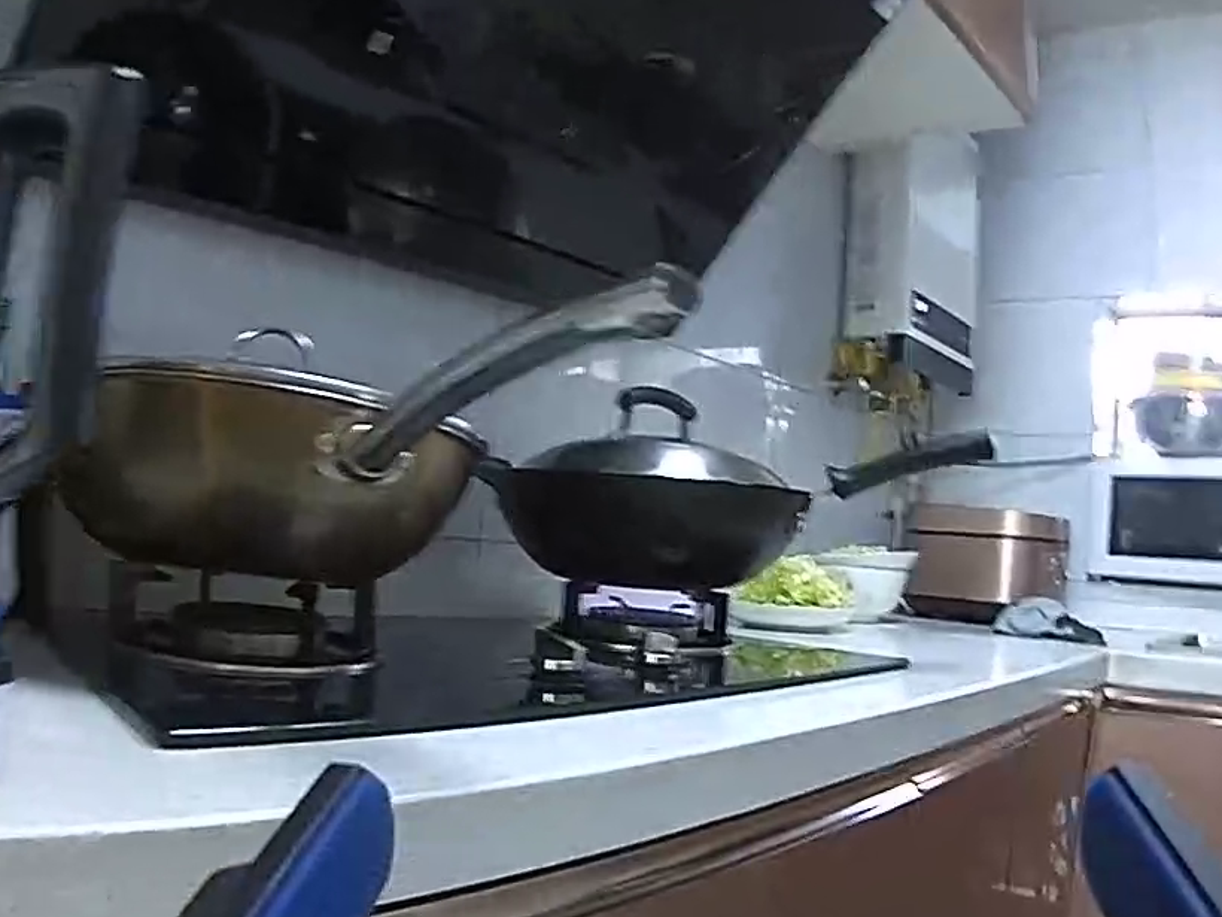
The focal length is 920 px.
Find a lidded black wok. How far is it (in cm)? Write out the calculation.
Pixel: (660, 507)
Opposite edges: (533, 561), (744, 455)
Apparent size = √((744 − 533)² + (561 − 455)²) = 236 px
Physical size ≈ 21.9 cm
Distance = focal length × physical size / apparent size = 920 × 21.9 / 236 = 85.4 cm
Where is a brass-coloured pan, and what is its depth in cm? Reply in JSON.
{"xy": [261, 464], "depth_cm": 44.4}
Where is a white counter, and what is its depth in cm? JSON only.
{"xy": [486, 776], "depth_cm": 37.8}
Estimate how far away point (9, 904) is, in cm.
19.7
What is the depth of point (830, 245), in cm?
164.7
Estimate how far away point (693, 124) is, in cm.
96.1
